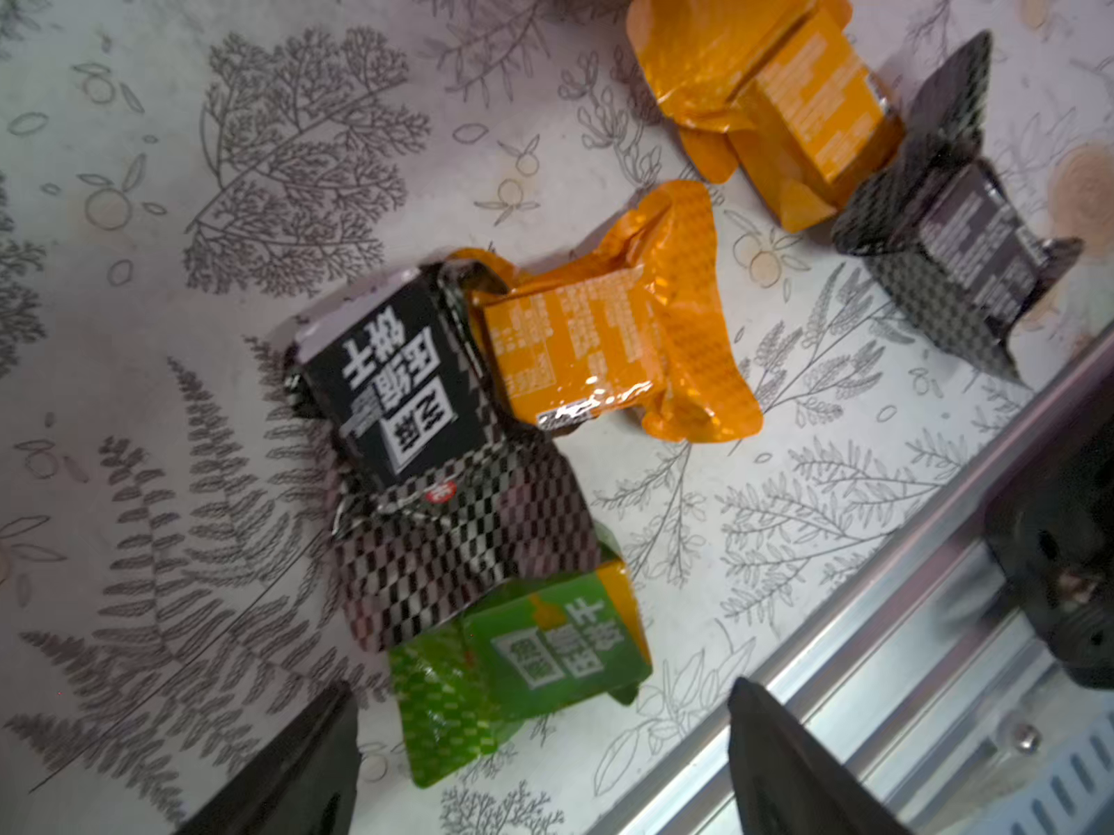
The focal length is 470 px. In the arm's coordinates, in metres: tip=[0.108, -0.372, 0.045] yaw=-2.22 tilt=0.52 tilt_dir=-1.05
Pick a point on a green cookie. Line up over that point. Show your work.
Green cookie: pixel (522, 664)
Spot straight below the gripper: (541, 673)
Gap right in the image ≈ -0.004 m
Gap up in the image ≈ 0.002 m
Image right, in the arm's axes = (cos(yaw), sin(yaw)) = (cos(-2.22), sin(-2.22)) = (-0.605, -0.797)
Image up, in the arm's axes = (-sin(yaw), cos(yaw)) = (0.797, -0.605)
Move = gap right × image right + gap up × image up = -0.004 × (-0.605, -0.797) + 0.002 × (0.797, -0.605) = (0.004, 0.002) m
Goal = tip + move = (0.108, -0.372) + (0.004, 0.002) = (0.112, -0.370) m
Length of the move = √(0.004² + 0.002²) = 0.004 m
Lined up to begin with (within 0.02 m)? 0.004 < 0.02, so yes
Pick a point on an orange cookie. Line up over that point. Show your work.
Orange cookie: pixel (609, 339)
Spot straight below the gripper: (541, 673)
Gap right in the image ≈ 0.017 m
Gap up in the image ≈ 0.072 m
Image right, in the arm's axes = (cos(yaw), sin(yaw)) = (cos(-2.22), sin(-2.22)) = (-0.605, -0.797)
Image up, in the arm's axes = (-sin(yaw), cos(yaw)) = (0.797, -0.605)
Move = gap right × image right + gap up × image up = 0.017 × (-0.605, -0.797) + 0.072 × (0.797, -0.605) = (0.047, -0.057) m
Goal = tip + move = (0.108, -0.372) + (0.047, -0.057) = (0.155, -0.429) m
Length of the move = √(0.047² + (-0.057)²) = 0.074 m
Lined up to begin with (within 0.02 m)? 0.074 ≥ 0.02, so no
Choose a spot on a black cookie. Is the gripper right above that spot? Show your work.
Black cookie: pixel (406, 391)
Spot straight below the gripper: (541, 673)
Gap right in the image ≈ -0.029 m
Gap up in the image ≈ 0.060 m
Image right, in the arm's axes = (cos(yaw), sin(yaw)) = (cos(-2.22), sin(-2.22)) = (-0.605, -0.797)
Image up, in the arm's axes = (-sin(yaw), cos(yaw)) = (0.797, -0.605)
Move = gap right × image right + gap up × image up = -0.029 × (-0.605, -0.797) + 0.060 × (0.797, -0.605) = (0.065, -0.013) m
Goal = tip + move = (0.108, -0.372) + (0.065, -0.013) = (0.173, -0.385) m
Length of the move = √(0.065² + (-0.013)²) = 0.066 m
Lined up (within 0.02 m)? 0.066 ≥ 0.02, so no
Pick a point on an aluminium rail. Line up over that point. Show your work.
Aluminium rail: pixel (911, 650)
Spot straight below the gripper: (541, 673)
Gap right in the image ≈ 0.125 m
Gap up in the image ≈ -0.016 m (measured parallel to the ground, though from here the point appears above the landing spot)
Image right, in the arm's axes = (cos(yaw), sin(yaw)) = (cos(-2.22), sin(-2.22)) = (-0.605, -0.797)
Image up, in the arm's axes = (-sin(yaw), cos(yaw)) = (0.797, -0.605)
Move = gap right × image right + gap up × image up = 0.125 × (-0.605, -0.797) + (-0.016) × (0.797, -0.605) = (-0.088, -0.090) m
Goal = tip + move = (0.108, -0.372) + (-0.088, -0.090) = (0.020, -0.462) m
Length of the move = √((-0.088)² + (-0.090)²) = 0.126 m
Lined up to begin with (within 0.02 m)? 0.126 ≥ 0.02, so no
